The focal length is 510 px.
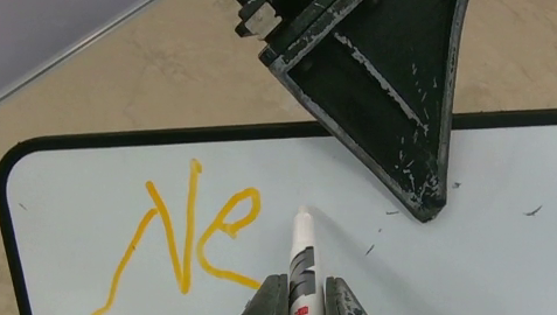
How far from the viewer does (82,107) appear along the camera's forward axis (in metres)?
0.535

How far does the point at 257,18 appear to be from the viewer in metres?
0.146

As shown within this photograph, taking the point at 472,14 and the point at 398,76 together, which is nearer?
the point at 398,76

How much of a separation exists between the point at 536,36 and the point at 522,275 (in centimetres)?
35.6

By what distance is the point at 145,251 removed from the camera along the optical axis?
0.214 metres

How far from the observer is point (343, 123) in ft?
0.569

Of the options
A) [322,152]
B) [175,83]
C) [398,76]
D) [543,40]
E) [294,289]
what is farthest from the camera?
[175,83]

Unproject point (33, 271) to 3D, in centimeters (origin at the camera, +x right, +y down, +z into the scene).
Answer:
(-10.6, 5.0, 22.3)

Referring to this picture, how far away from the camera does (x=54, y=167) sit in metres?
0.221

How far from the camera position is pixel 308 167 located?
202 mm

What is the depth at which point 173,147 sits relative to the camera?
0.211 metres

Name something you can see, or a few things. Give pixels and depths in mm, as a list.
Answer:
- pen (301, 254): 149 mm

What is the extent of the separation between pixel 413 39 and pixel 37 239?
0.573 ft

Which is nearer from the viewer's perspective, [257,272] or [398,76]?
[398,76]

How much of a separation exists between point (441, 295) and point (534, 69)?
0.336 metres

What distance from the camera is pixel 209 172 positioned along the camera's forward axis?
209mm

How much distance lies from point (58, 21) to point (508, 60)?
0.493 m

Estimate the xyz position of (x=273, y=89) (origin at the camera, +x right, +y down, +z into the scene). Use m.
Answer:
(-0.004, -0.065, 0.495)
